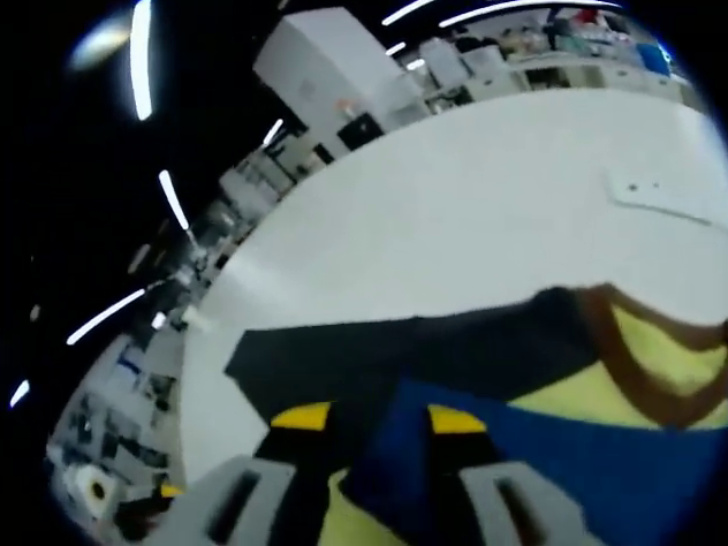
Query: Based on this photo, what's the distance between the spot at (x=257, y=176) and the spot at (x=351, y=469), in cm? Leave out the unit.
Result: 645
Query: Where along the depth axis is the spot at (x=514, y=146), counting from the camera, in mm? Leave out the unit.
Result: 279
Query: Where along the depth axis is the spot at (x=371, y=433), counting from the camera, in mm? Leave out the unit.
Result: 133
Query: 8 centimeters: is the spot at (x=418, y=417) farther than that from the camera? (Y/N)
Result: Y
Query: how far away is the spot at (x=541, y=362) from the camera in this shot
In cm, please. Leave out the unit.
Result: 10
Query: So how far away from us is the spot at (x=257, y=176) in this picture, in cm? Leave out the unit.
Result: 537
